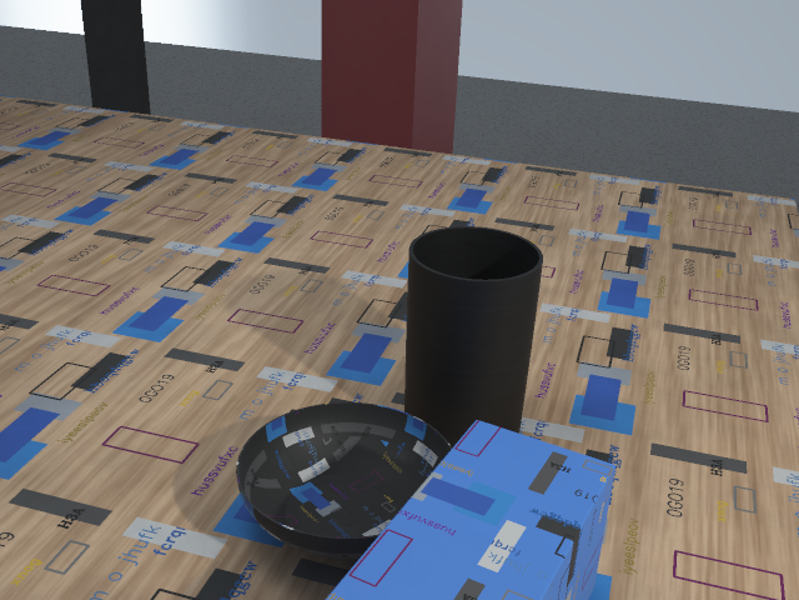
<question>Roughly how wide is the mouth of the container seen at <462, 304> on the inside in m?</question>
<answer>0.077</answer>
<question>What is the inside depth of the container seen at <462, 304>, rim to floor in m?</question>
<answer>0.119</answer>
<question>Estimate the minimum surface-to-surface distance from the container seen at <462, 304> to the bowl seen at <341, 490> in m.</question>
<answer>0.023</answer>
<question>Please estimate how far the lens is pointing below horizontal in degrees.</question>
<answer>27</answer>
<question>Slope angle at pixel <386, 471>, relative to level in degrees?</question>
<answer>35</answer>
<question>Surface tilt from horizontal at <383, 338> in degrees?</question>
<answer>0</answer>
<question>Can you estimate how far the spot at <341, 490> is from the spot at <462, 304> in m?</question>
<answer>0.130</answer>
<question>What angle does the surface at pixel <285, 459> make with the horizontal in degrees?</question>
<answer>46</answer>
